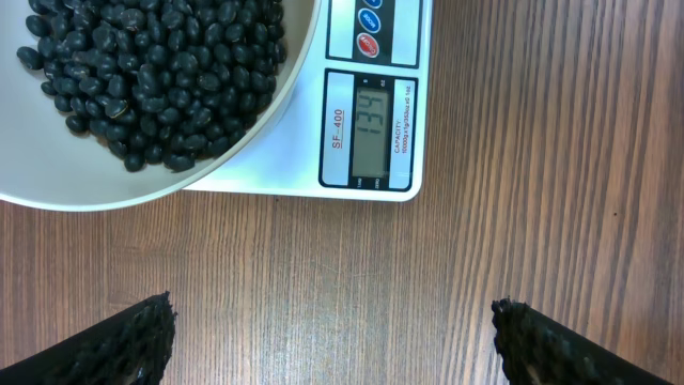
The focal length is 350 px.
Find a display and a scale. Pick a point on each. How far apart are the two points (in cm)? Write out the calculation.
Display: pixel (369, 166), depth: about 20.3 cm
Scale: pixel (340, 151), depth: about 20.0 cm
Offset in the image plane: about 1.9 cm
Depth offset = 20.3 - 20.0 = 0.3 cm
Distance = sqrt(offset in the image plane^2 + depth offset^2) = sqrt(1.9^2 + 0.3^2) = 1.9 cm
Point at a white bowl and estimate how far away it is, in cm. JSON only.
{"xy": [62, 174], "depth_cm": 14.4}
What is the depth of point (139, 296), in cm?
22.0
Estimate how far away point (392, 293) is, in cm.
22.4
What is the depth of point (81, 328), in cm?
22.0
